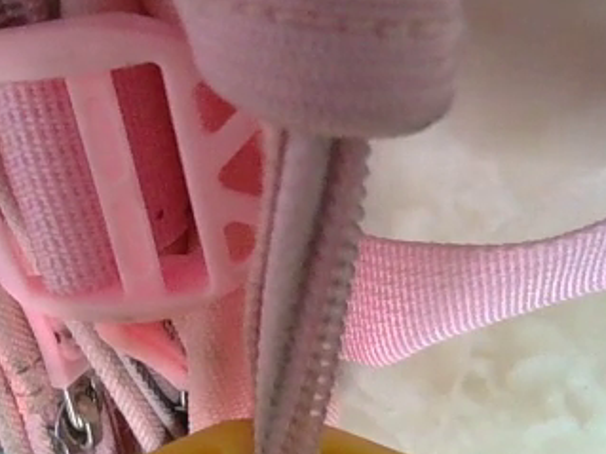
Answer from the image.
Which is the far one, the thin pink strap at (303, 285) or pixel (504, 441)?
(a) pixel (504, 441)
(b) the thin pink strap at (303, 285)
a
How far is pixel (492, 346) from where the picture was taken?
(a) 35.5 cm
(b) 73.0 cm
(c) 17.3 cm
c
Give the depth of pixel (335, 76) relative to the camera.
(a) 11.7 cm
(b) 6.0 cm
b
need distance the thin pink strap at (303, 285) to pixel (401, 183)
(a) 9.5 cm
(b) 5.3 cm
a
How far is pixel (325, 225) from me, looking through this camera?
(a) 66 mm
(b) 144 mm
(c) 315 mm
a
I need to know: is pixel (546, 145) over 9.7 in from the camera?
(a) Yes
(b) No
b
